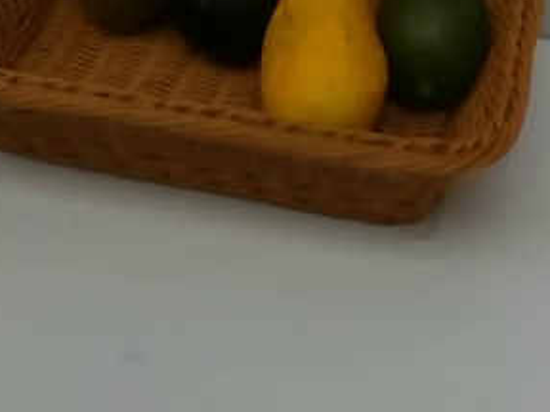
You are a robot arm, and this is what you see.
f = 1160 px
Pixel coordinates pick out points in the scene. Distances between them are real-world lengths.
d(the point at (x=440, y=292), the point at (x=411, y=56)) = 12.6 cm
nearer of the point at (x=468, y=44) and the point at (x=12, y=376) = the point at (x=12, y=376)
Euclidean distance the point at (x=12, y=376) to the point at (x=169, y=197) = 13.4 cm
nearest to cam (the point at (x=411, y=56)|the point at (x=268, y=346)) = the point at (x=268, y=346)
sensor-to-point at (x=342, y=121) distance = 56.6 cm
